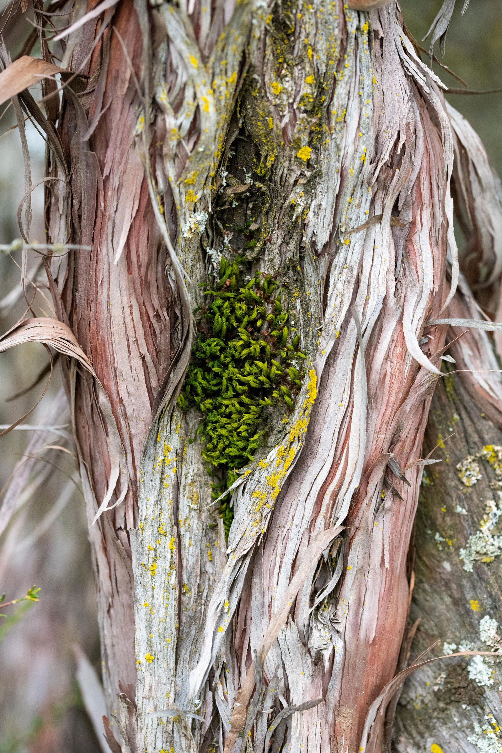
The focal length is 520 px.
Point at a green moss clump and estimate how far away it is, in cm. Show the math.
Position in the image: (239, 370)
Opposite edges: (225, 533), (241, 257)
Apparent size = √((241 - 225)² + (533 - 257)²) = 276 px
True size ≈ 8.5 cm
Distance = focal length × true size / apparent size = 520 × 8.5 / 276 = 16.0 cm
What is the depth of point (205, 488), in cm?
16.7
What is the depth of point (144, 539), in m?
0.160
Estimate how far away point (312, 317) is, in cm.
15.8
